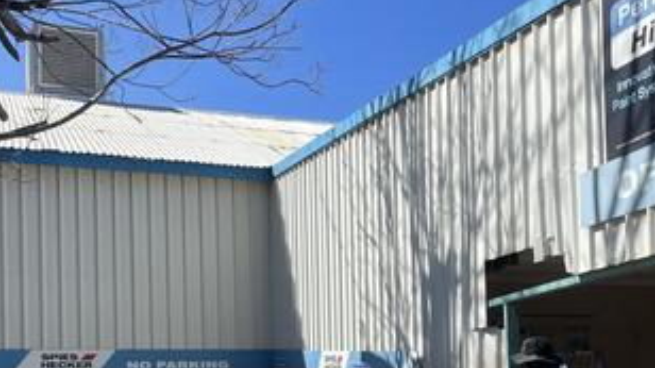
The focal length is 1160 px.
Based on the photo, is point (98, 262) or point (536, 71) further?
point (98, 262)

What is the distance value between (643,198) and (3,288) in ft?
26.0

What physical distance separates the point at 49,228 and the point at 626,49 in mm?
7596

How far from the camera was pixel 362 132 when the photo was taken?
1075cm

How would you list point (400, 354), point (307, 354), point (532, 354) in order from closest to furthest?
point (532, 354) → point (400, 354) → point (307, 354)

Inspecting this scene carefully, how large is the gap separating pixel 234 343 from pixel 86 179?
2.45 metres

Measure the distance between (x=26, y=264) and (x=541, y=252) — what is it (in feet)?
21.9

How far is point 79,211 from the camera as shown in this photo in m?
12.7

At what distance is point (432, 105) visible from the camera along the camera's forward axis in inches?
365

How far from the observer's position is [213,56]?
8.53 meters

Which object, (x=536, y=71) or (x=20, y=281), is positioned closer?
(x=536, y=71)

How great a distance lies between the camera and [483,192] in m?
8.45

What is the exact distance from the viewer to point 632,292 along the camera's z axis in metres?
10.3

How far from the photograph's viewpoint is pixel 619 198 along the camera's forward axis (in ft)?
21.9

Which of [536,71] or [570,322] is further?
[570,322]

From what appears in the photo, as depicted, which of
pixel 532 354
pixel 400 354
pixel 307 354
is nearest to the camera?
pixel 532 354

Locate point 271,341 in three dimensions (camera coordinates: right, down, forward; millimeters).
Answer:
(-647, 1820, 13453)

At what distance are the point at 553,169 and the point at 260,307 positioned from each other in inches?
257

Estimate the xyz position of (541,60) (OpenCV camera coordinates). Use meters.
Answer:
(1.42, -0.82, 7.68)

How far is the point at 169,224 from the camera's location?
13.1 m

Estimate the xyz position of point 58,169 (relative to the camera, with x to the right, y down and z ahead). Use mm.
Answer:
(-2834, -148, 12688)

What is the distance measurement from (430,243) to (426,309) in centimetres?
54

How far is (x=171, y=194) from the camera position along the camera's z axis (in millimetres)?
13107
